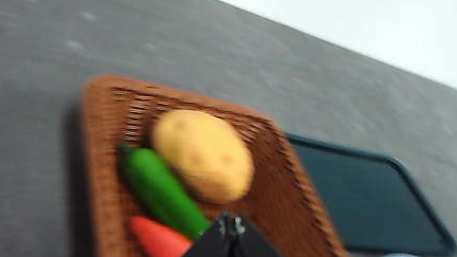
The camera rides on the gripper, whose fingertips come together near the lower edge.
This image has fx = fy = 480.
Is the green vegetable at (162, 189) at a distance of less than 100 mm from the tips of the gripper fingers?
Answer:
no
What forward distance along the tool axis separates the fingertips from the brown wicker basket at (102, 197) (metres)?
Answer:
0.157 m
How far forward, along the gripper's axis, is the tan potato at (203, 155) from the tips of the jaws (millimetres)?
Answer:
248 mm
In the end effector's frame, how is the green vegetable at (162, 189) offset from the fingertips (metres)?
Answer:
0.053 m to the left, 0.097 m down, 0.221 m forward
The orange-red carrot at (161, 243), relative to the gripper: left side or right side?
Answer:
left
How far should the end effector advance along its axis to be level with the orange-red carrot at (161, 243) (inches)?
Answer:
7.1 in
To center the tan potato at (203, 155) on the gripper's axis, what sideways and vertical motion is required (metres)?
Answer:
0.023 m to the left, 0.081 m down
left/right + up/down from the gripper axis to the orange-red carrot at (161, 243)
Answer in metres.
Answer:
0.050 m to the left, 0.118 m down
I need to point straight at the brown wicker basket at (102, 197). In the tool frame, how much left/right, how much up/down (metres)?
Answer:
0.080 m to the left, 0.069 m down
